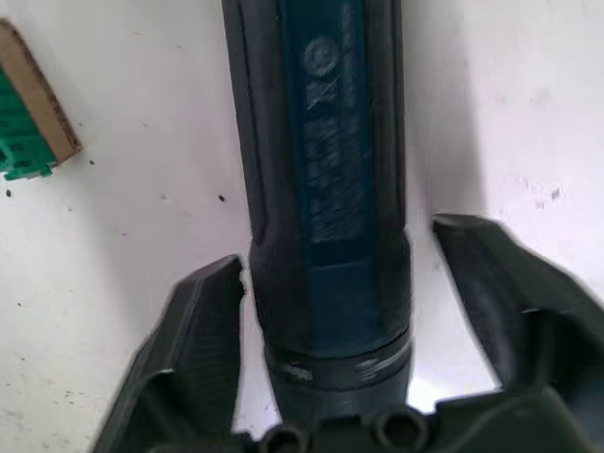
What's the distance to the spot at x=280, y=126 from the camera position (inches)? Approx. 2.8 inches
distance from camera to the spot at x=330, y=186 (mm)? Approx. 75 millimetres
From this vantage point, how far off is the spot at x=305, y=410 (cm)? Approx. 9.5 centimetres
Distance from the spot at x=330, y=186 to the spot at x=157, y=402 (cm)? Approx. 4.9 centimetres
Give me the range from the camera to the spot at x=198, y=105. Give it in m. Approx. 0.099 metres
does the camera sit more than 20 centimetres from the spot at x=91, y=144 No
